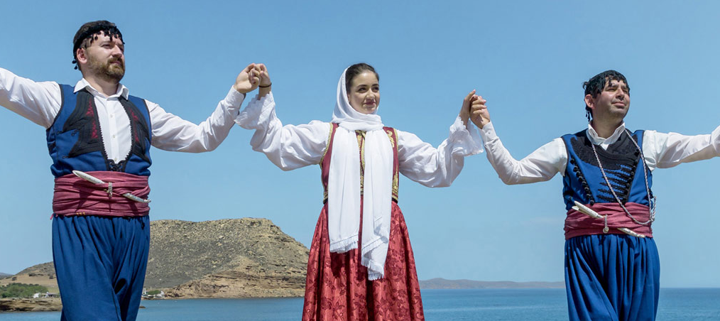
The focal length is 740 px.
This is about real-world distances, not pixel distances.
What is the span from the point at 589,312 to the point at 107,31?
9.67 ft

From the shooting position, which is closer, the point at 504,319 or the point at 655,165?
the point at 655,165

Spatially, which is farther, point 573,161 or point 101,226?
point 573,161

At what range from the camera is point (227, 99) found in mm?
3841

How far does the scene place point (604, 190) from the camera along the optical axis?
4.14 metres

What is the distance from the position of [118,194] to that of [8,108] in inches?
25.9

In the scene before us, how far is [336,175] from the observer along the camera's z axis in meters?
3.98

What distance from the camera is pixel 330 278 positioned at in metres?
3.87

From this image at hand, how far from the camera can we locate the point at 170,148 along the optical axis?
3981 mm

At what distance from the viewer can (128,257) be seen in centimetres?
357

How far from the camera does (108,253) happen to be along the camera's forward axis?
3.49 meters

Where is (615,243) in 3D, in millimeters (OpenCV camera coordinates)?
(1413, 457, 4077)

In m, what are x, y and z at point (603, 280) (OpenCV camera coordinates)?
(1.35, 0.67, 4.09)

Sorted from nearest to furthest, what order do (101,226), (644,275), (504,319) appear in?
(101,226) → (644,275) → (504,319)

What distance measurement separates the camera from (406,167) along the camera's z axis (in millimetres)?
4287

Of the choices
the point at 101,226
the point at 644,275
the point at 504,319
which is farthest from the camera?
the point at 504,319

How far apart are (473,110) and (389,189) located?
635 mm

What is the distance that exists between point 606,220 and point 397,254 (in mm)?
1169

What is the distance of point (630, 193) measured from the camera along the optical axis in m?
4.17

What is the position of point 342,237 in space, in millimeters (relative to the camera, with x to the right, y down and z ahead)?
(-91, 404, 3863)

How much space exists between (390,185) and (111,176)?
1452 mm

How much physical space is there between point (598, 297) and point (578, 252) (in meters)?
0.27
